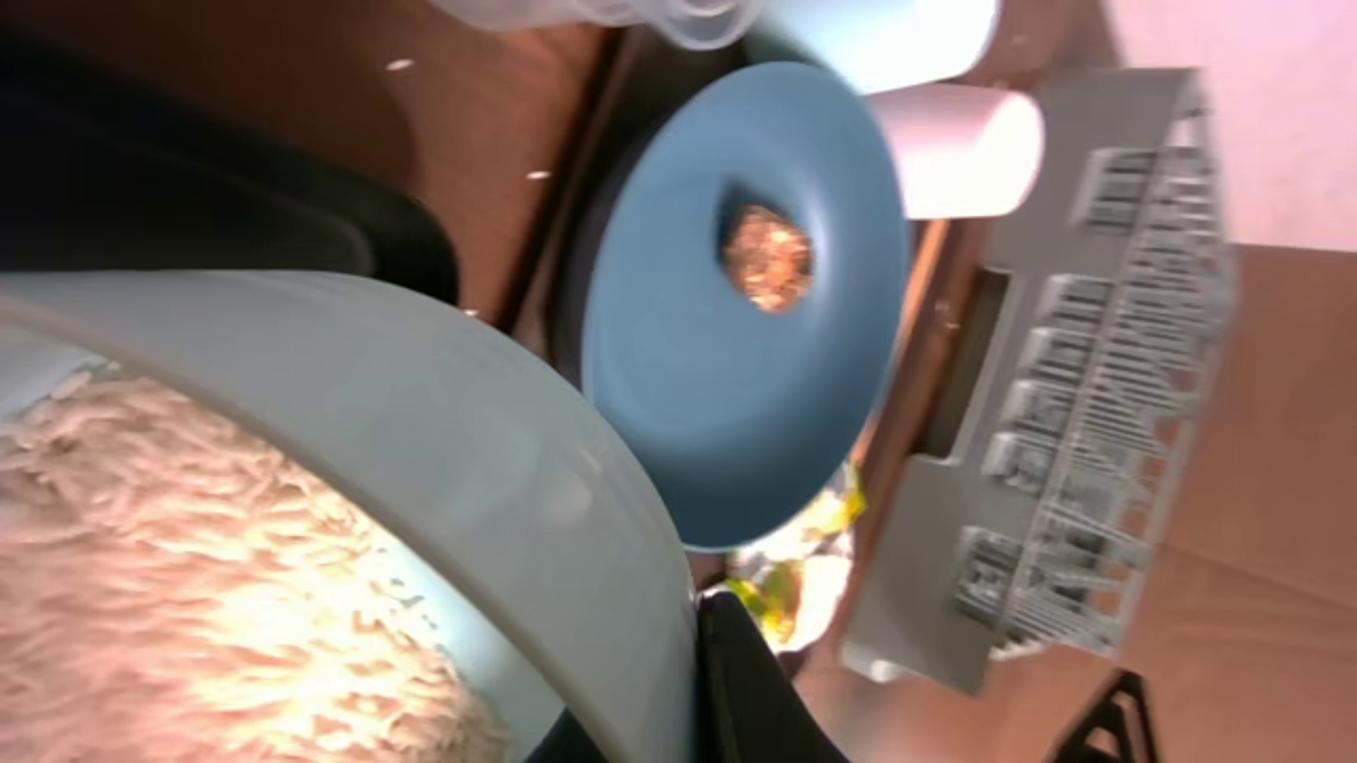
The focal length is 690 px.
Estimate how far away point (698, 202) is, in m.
0.295
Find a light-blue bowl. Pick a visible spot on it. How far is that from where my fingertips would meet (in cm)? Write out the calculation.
Where the fingertips would meet: at (677, 625), depth ~ 9.5 cm
Light-blue bowl: at (732, 388), depth ~ 34.5 cm
Forward = object depth - fingertip depth = 34.5 - 9.5 = 25.0 cm
Right of the fingertips ~ 2.5 cm
Down from the fingertips ~ -3.0 cm
Total distance = sqrt(forward**2 + right**2 + down**2) = sqrt(25.0**2 + 2.5**2 + (-3.0)**2) = 25.3 cm
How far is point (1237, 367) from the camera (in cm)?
87.7
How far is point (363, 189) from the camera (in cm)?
17.9
